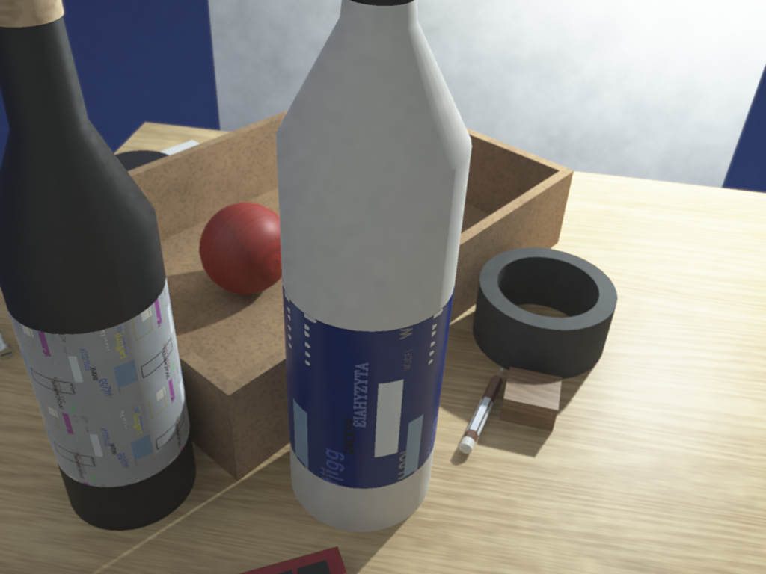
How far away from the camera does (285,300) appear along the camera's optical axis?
1.249 ft

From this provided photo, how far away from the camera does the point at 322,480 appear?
43.0cm

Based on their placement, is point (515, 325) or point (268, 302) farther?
point (268, 302)

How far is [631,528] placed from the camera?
459mm

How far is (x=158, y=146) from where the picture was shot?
826 millimetres

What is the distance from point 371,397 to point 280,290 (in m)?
0.262

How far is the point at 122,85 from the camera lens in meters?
2.744

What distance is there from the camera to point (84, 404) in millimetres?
380

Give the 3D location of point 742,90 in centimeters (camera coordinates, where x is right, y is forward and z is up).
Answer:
(46.9, 99.6, 25.6)

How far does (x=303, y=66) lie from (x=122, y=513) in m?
0.779

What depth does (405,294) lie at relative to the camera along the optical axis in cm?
34.7

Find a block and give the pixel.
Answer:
[531, 399]

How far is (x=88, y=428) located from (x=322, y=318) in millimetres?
139

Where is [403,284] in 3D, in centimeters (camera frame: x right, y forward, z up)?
(0.9, 34.3, 0.1)

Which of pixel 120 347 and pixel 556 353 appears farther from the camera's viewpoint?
pixel 556 353

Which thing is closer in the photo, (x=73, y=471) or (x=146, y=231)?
(x=146, y=231)

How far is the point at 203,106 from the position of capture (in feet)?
8.635

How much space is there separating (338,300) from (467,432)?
0.196 meters
